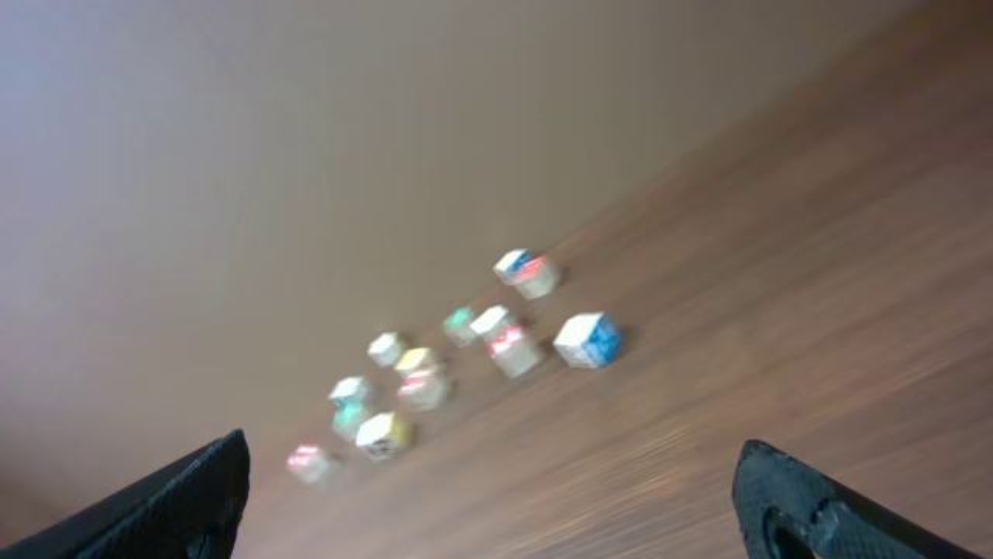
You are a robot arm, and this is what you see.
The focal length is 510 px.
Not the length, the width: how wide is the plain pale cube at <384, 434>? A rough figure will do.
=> 5 cm
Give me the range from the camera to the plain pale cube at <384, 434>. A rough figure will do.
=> 48 cm
